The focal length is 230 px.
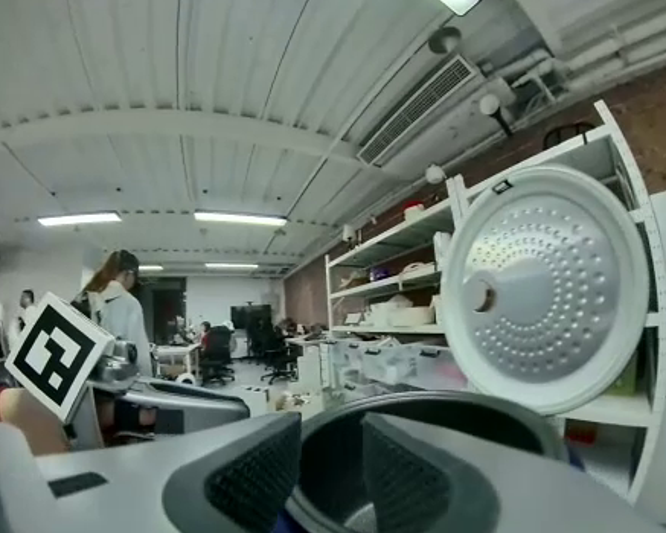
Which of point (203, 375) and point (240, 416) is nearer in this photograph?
point (240, 416)

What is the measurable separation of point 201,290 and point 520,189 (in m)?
5.765

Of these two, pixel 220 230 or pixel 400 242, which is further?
pixel 220 230

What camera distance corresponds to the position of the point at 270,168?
2588 mm

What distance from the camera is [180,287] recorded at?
188.20 inches

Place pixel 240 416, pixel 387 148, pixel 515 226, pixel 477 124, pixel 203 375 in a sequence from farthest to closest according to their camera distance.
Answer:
pixel 203 375
pixel 387 148
pixel 477 124
pixel 515 226
pixel 240 416

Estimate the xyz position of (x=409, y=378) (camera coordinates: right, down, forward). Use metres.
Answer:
(0.585, 0.837, 1.563)

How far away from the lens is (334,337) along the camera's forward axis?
2.799 metres

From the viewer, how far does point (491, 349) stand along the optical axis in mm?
246

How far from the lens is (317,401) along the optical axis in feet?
8.747

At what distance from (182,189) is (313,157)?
1728 millimetres

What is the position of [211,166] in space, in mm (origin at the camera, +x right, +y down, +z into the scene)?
(-1362, -1164, 2391)

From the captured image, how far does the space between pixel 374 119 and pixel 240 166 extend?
151.4cm

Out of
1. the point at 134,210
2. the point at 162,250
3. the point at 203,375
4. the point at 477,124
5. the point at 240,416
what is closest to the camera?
the point at 240,416

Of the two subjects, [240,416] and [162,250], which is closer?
[240,416]

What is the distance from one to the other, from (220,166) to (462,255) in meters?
2.786

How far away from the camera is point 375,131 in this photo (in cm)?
211.6

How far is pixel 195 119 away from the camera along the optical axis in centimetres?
162.9

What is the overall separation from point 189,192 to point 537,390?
136.24 inches

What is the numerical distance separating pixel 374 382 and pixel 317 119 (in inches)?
97.67

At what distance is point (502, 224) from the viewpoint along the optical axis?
0.838 feet

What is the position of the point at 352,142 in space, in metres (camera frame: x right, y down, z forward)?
(0.201, -1.288, 2.287)

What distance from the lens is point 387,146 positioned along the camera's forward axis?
1.947 m
